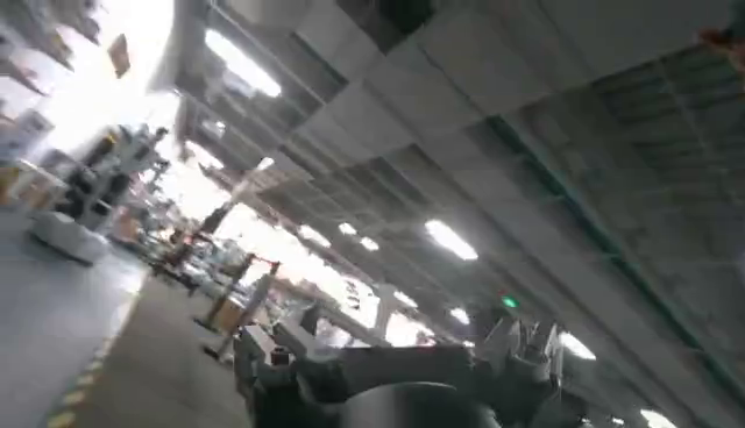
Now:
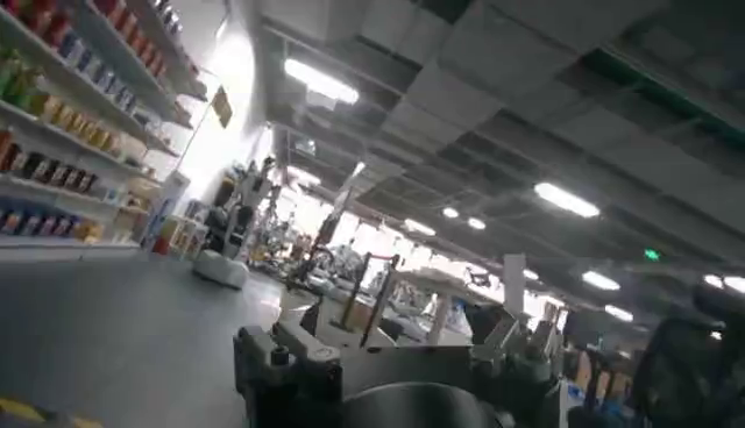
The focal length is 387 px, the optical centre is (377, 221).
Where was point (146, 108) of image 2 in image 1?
[6, 26]
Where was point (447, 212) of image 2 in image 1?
[344, 227]
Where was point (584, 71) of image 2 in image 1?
[488, 131]
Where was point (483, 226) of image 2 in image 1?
[376, 247]
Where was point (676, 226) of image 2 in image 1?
[533, 282]
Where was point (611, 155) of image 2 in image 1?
[495, 210]
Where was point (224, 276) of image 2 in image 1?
[72, 247]
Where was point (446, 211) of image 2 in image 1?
[344, 225]
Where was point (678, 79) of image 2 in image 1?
[555, 160]
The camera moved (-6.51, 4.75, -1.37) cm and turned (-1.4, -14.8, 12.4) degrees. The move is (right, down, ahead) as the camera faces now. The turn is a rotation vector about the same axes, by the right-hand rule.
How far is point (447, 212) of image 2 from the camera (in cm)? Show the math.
Same point in image 1: (344, 227)
Lens distortion: small
Corrected for the turn = (344, 227) rotated by (1.4, 14.8, -12.4) degrees = (445, 214)
Disparity in x = 445 - 447 = -2 px, too small to triangulate
Depth by eye ≈ 852.3 cm
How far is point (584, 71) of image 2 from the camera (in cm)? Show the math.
Same point in image 1: (488, 131)
Lens distortion: small
Corrected for the turn = (488, 131) rotated by (1.4, 14.8, -12.4) degrees = (581, 74)
Disparity in x = 581 - 584 = -3 px, too small to triangulate
Depth by eye ≈ 395.6 cm
